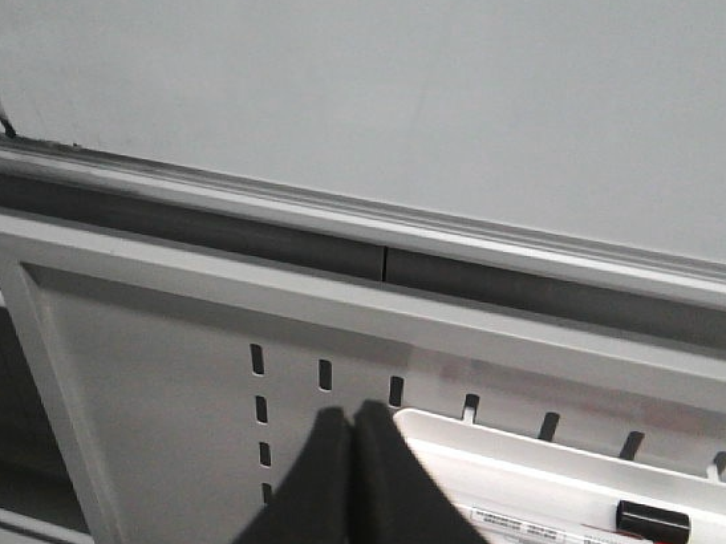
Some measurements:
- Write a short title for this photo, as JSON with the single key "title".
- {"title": "Gripper Below a Pale Work Surface"}
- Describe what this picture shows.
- A dark gripper points towards a grey metal frame with rows of slots, beneath a plain pale surface, with a white tray holding a few items at the lower right.
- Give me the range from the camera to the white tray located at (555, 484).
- 36.5 cm.
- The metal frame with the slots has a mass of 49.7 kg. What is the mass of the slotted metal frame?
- The slotted metal frame has a mass of 49.7 kg.
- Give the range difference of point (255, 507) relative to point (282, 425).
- 6.4 cm.
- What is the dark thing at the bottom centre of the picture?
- The gripper's dark fingers
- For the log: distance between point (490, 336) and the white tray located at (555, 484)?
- 11.8 cm.
